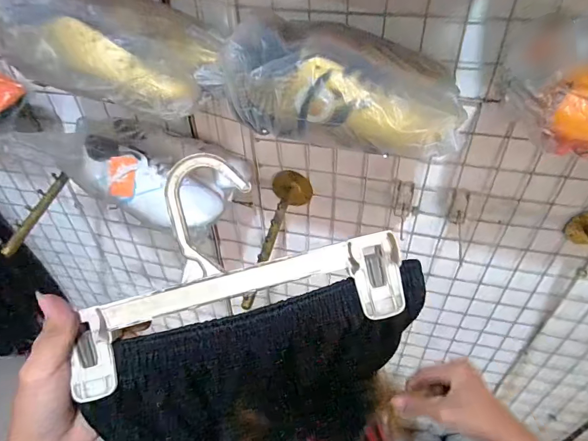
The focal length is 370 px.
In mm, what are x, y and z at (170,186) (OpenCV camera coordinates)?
(-86, -23, 263)

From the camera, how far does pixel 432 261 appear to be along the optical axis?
2.345ft

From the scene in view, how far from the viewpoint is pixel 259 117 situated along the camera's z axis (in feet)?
1.291

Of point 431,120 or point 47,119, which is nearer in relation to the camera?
point 431,120

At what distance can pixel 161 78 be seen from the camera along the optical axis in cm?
38.9

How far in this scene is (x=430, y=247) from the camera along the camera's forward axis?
691 millimetres

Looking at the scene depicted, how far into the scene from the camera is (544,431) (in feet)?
3.164

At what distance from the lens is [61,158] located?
1.928ft

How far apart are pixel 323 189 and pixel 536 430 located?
0.914 m

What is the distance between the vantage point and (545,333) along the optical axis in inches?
29.47

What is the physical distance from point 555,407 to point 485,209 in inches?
26.77

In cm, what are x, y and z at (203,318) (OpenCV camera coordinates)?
(-10.5, 11.4, 43.9)

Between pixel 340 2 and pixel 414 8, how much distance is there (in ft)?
0.306

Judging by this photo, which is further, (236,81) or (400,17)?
(400,17)

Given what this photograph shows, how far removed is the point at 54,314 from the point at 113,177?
0.343 m

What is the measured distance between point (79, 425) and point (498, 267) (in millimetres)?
675

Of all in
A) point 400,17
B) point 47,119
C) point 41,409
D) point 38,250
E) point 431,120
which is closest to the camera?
point 41,409

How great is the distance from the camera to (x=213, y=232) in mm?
819

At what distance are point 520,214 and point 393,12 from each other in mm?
381

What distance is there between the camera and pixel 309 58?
358mm

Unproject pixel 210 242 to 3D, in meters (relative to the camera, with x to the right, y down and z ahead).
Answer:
(-0.186, 0.048, 0.842)

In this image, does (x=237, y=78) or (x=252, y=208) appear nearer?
(x=237, y=78)

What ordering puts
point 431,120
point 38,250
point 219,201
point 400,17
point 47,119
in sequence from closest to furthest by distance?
point 431,120
point 400,17
point 219,201
point 47,119
point 38,250
